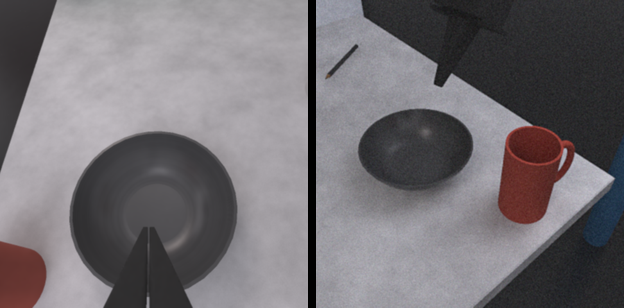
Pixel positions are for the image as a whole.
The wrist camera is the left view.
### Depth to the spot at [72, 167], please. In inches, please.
12.2 in.

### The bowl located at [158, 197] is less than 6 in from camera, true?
No.

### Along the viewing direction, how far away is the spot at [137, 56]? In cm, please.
40.4 cm.

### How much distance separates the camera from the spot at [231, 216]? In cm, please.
21.4 cm.

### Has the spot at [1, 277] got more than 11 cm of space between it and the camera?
Yes.

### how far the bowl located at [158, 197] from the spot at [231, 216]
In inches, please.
3.4 in.

